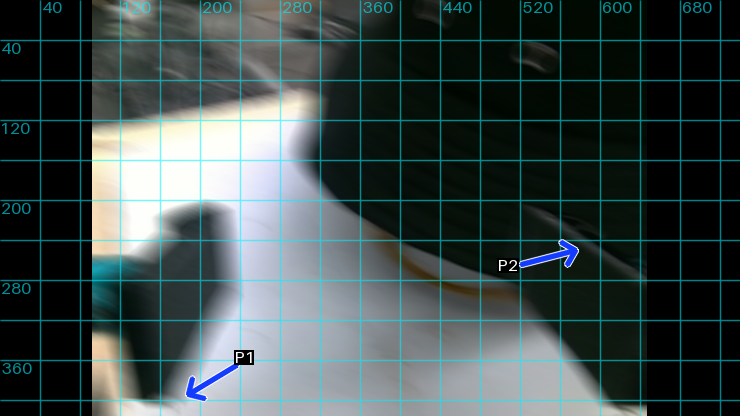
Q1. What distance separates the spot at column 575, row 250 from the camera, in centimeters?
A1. 8.4

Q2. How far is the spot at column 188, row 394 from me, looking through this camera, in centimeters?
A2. 19.7

